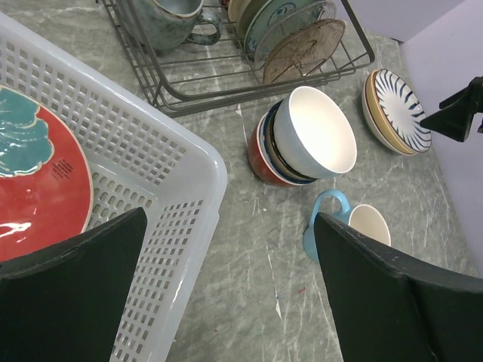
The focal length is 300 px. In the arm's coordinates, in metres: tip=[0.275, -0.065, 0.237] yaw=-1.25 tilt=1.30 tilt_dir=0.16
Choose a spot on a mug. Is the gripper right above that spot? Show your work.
Mug: at (168, 20)
Spot straight below the gripper: (145, 257)
Gap right in the picture ≈ -0.021 m (as if seen from straight overhead; perspective puts the point's pixel right of the landing spot)
Gap up in the picture ≈ 0.254 m
Picture right, in the arm's axes = (cos(yaw), sin(yaw)) = (cos(-1.25), sin(-1.25)) = (0.315, -0.949)
Picture up, in the arm's axes = (-sin(yaw), cos(yaw)) = (0.949, 0.315)
Move = gap right × picture right + gap up × picture up = -0.021 × (0.315, -0.949) + 0.254 × (0.949, 0.315) = (0.234, 0.100) m
Target = tip + move = (0.275, -0.065) + (0.234, 0.100) = (0.509, 0.035) m
Distance to move = √(0.234² + 0.100²) = 0.254 m
Lined up (within 0.02 m)? 0.254 ≥ 0.02, so no
